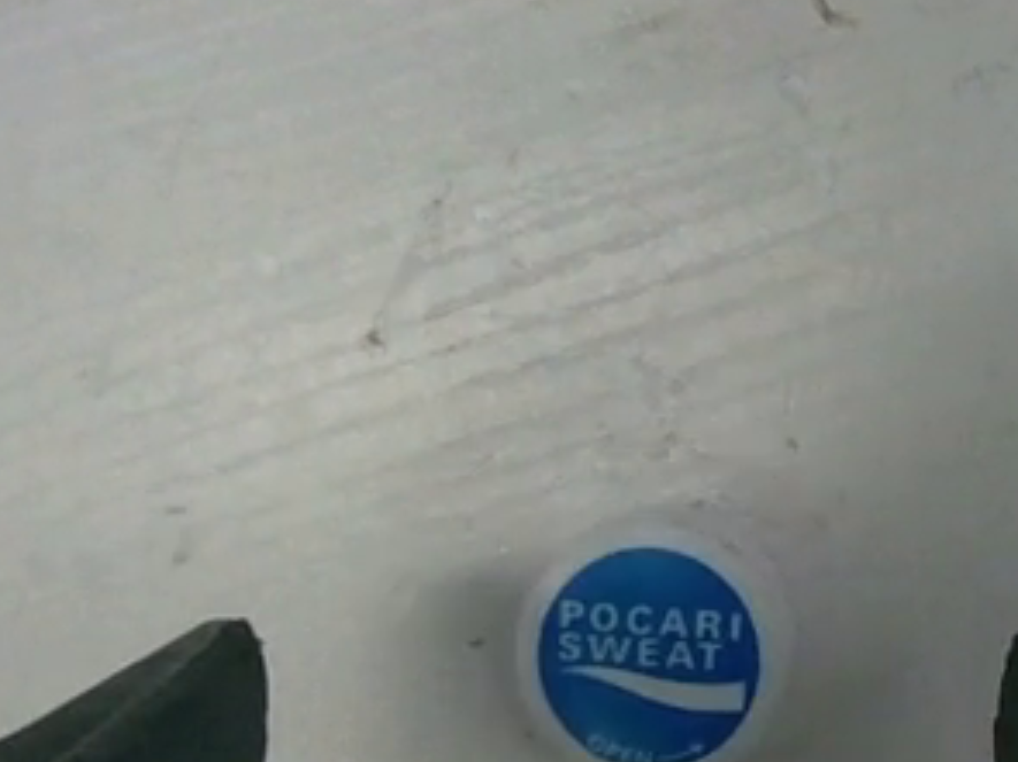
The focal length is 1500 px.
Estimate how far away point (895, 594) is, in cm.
17.4
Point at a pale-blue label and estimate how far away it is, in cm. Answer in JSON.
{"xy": [643, 656], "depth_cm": 16.8}
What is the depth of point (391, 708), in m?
0.183
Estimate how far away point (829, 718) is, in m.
0.176
